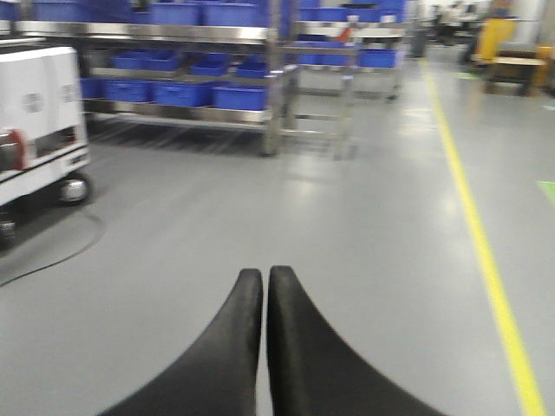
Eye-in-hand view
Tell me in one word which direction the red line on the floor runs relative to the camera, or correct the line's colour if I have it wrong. Yellow
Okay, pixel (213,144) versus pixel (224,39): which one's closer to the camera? Pixel (224,39)
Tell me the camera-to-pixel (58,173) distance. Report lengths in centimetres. Approx. 221 centimetres
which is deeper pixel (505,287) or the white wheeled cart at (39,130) The white wheeled cart at (39,130)
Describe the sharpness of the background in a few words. Blurry and out of focus.
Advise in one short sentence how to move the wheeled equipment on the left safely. Roll it slowly on its wheels, keeping the cable on the floor clear of them.
